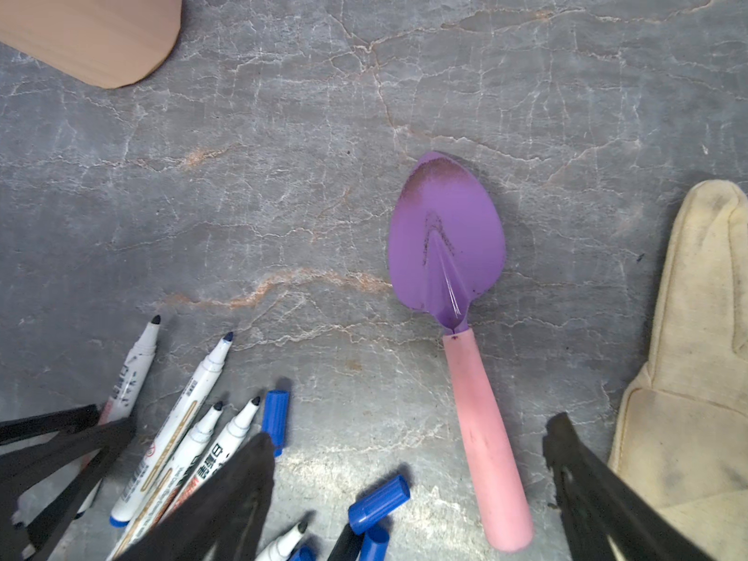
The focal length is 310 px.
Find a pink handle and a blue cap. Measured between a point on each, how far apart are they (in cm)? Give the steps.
Pink handle: pixel (502, 503), depth ≈ 15.3 cm
Blue cap: pixel (368, 511), depth ≈ 17.3 cm
Offset across the image ≈ 7.0 cm
Depth offset = 17.3 - 15.3 = 2.0 cm
Straight-line distance = √(offset across the image² + depth offset²) = √(7.0² + 2.0²) = 7.3 cm
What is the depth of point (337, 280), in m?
0.208
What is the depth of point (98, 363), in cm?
22.2
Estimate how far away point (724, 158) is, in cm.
18.8
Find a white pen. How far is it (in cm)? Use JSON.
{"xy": [190, 400], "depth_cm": 19.6}
